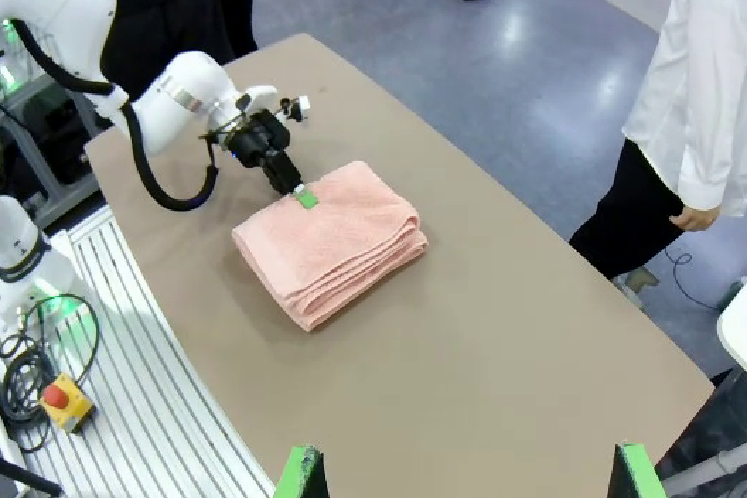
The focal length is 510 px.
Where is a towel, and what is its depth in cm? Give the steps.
Location: (334, 236)
Opposite edges: (263, 285), (397, 194)
Apparent size = sqrt((397 - 263)^2 + (285 - 194)^2) = 162 px
Actual size ≈ 24.4 cm
Depth = focal length * actual size / apparent size = 510 * 24.4 / 162 = 76.8 cm
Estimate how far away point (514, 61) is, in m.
2.505
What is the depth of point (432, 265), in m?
0.796
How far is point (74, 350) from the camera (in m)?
0.808
